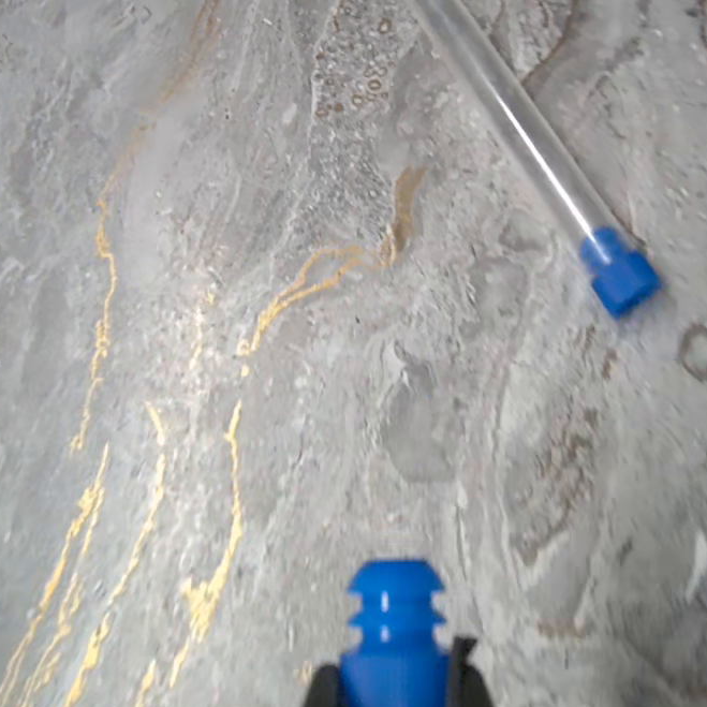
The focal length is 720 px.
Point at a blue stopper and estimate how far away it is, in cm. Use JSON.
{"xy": [395, 599], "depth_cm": 9.2}
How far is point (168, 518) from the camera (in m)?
0.193
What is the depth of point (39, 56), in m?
0.245
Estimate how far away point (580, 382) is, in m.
0.194
